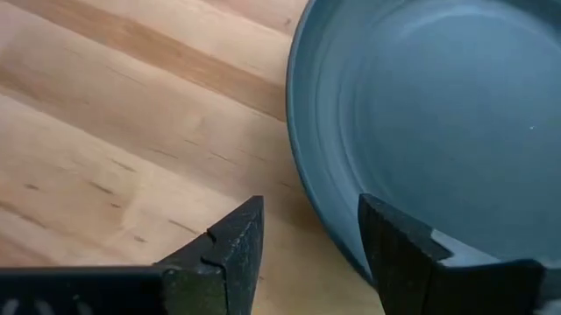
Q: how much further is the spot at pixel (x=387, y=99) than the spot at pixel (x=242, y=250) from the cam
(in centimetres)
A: Looks like 7 centimeters.
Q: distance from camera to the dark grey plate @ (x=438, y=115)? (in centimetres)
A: 14 centimeters or so.
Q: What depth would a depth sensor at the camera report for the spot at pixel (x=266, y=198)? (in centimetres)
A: I'd say 13 centimeters.
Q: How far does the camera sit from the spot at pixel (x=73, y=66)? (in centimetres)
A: Close to 14 centimeters.
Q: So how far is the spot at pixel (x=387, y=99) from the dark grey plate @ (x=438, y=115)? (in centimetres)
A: That's roughly 3 centimeters.
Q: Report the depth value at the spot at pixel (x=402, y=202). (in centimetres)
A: 13 centimeters.
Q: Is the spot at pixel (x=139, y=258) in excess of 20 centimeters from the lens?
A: No.
